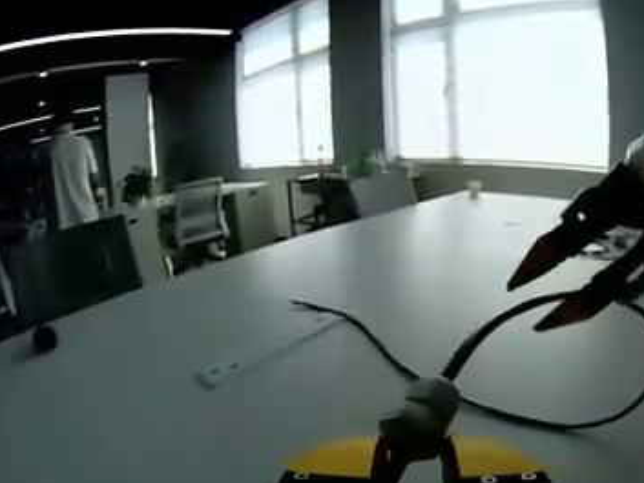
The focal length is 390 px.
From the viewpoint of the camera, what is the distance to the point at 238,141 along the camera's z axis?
16.335 feet

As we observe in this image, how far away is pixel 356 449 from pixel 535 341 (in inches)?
21.95

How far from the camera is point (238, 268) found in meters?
1.125

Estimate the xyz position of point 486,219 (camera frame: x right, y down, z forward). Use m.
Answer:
(0.644, -0.092, 1.425)

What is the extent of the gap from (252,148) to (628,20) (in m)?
4.257

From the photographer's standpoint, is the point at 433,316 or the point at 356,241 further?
the point at 356,241

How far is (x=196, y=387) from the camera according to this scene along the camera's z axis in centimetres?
54.4

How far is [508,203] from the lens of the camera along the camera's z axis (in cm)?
175.9

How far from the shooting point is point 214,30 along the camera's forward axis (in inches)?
171.87

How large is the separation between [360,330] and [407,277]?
274 mm

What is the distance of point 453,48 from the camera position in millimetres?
2579

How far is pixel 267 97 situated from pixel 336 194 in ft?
6.258

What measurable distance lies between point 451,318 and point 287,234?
11.414ft

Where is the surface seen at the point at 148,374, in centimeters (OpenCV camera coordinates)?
(-30.7, 21.5, 58.7)

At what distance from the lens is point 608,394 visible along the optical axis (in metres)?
0.368

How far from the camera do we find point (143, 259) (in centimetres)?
305.2

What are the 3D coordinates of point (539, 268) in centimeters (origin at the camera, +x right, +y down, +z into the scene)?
(15.4, 1.9, 24.4)

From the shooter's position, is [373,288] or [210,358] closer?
[210,358]

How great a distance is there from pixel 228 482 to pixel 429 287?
61.0 centimetres

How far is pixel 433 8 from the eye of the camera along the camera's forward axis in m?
2.625

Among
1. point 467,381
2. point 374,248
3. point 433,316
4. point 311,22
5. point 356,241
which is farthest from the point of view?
point 311,22

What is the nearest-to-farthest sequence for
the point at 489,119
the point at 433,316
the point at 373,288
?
the point at 433,316
the point at 373,288
the point at 489,119
